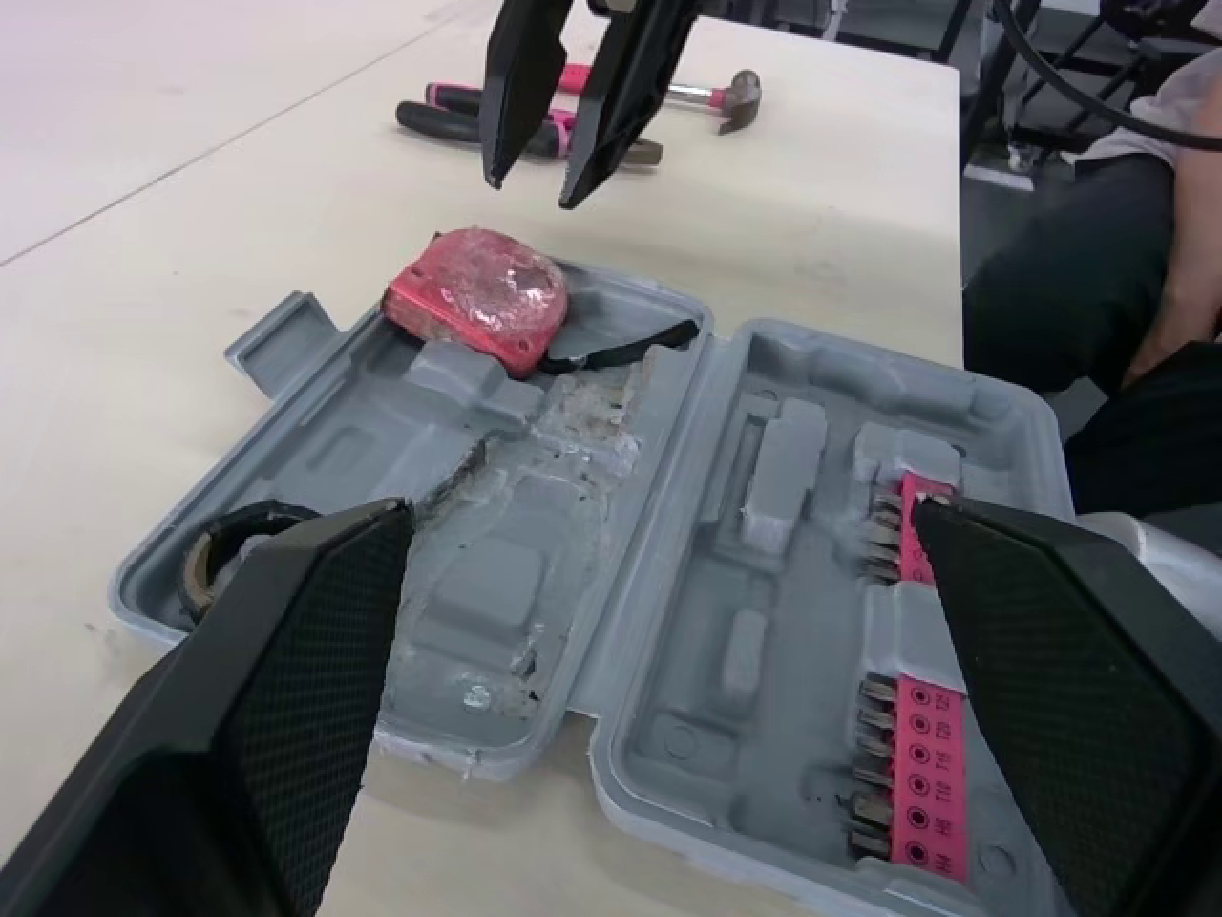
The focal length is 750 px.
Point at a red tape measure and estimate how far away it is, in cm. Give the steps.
Location: (476, 297)
Edge pixels: (409, 265), (559, 326)
Apparent size = √((559 − 409)² + (326 − 265)²) = 162 px
True size ≈ 6.0 cm
Distance = focal length × true size / apparent size = 750 × 6.0 / 162 = 27.8 cm
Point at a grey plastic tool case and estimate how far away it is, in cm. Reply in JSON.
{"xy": [764, 497], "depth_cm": 22.8}
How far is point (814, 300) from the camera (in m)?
0.347
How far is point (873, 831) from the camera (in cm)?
16.7
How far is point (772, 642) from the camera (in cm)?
20.5
